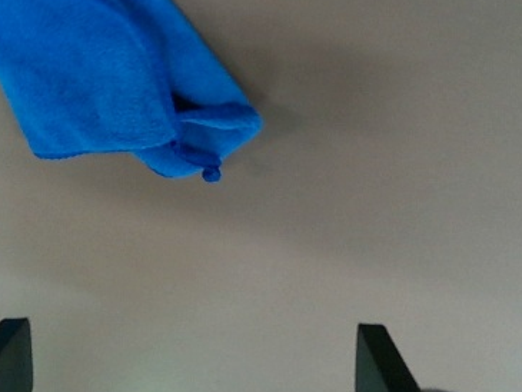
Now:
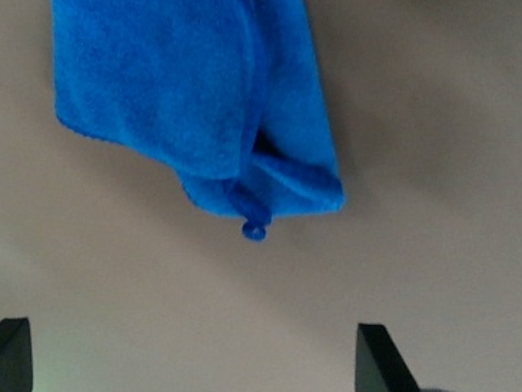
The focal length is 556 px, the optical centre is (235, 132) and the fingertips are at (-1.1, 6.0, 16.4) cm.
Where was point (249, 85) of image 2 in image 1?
[149, 64]
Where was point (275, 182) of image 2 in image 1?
[208, 129]
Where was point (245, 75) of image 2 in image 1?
[143, 58]
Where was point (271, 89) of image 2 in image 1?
[167, 61]
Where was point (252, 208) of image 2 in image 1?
[202, 157]
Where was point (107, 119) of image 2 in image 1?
[67, 137]
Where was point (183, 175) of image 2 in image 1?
[139, 153]
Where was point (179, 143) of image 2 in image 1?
[122, 129]
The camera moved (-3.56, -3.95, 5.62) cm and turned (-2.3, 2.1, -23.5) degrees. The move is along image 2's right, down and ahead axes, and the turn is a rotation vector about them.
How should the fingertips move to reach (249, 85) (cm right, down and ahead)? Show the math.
In image 1: (149, 64)
Lens distortion: small
Without the rotation = (149, 64) rotated by (2.3, -2.1, 23.5) degrees = (167, 8)
Shift in x = 167 - 249 = -82 px
Pixels from centre = 167 - 235 = -68 px
Depth = (focal length * move right - pixels from centre * move ahead) / shift = (556 * (-3.56) - (-68) * 5.62) / (-82) = (-1979.36 - (-382.16)) / (-82) = -1597.2 / (-82) = 19.5 cm
Right of the camera = (x - centre x) * depth / focal length = (249 - 235) * 19.5 / 556 = 0.5 cm
Down from the camera = (y - centre y) * depth / focal length = (85 - 132) * 19.5 / 556 = -1.6 cm
From the fingertips = (right, down, depth) - fingertips = (0.5, -1.6, 19.5) - (-1.1, 6.0, 16.4) = (1.6, -7.6, 3.1) cm
Between the fingers? no
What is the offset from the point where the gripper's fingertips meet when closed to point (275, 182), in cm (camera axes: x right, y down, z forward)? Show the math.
In image 1: (208, 129)
Lens distortion: small
Without the rotation = (208, 129) rotated by (2.3, -2.1, 23.5) degrees = (196, 93)
Shift in y = 93 - 182 = -89 px
Pixels from centre = 93 - 132 = -39 px
Depth = (focal length * move down - pixels from centre * move ahead) / shift = (556 * (-3.95) - (-39) * 5.62) / (-89) = (-2196.2 - (-219.18)) / (-89) = -1977.02 / (-89) = 22.2 cm
Right of the camera = (x - centre x) * depth / focal length = (275 - 235) * 22.2 / 556 = 1.6 cm
Down from the camera = (y - centre y) * depth / focal length = (182 - 132) * 22.2 / 556 = 2.0 cm
From the fingertips = (right, down, depth) - fingertips = (1.6, 2.0, 22.2) - (-1.1, 6.0, 16.4) = (2.7, -4.0, 5.8) cm
Between the fingers? no
